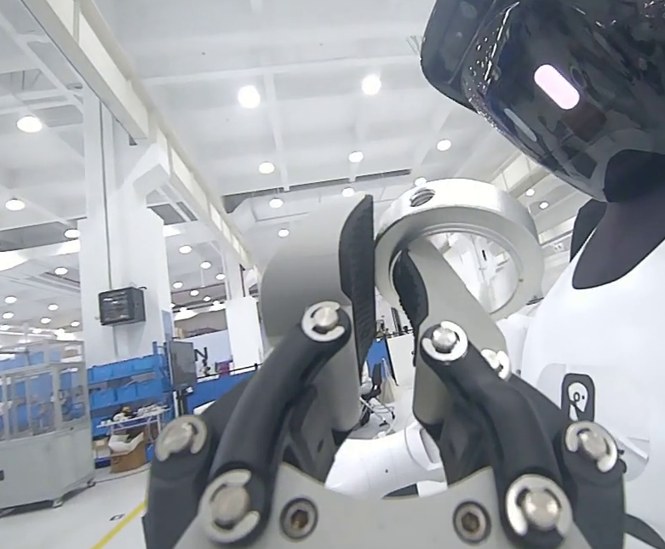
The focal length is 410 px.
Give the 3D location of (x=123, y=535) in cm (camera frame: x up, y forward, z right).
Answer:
(-224.7, 380.9, -180.1)

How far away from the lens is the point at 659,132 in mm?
242

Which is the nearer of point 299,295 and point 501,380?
point 501,380

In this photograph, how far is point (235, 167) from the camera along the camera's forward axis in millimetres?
8157

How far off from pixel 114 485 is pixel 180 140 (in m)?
5.306

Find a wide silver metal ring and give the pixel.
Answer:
(459,243)

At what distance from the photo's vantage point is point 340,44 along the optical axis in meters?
5.722

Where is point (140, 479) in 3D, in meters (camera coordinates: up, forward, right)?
(-2.659, 5.749, -2.492)

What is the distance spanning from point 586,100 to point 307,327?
281 mm

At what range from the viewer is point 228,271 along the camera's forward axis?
885.2 cm

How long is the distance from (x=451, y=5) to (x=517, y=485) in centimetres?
31.4

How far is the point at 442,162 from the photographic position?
8641 mm

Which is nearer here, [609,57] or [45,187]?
[609,57]

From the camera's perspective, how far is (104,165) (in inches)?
235.62

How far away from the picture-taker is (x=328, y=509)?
6.5 cm

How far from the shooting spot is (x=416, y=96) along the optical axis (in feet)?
22.222

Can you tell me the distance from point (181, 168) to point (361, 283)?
797.6 cm

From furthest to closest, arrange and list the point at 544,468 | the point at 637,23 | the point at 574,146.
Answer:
the point at 574,146
the point at 637,23
the point at 544,468
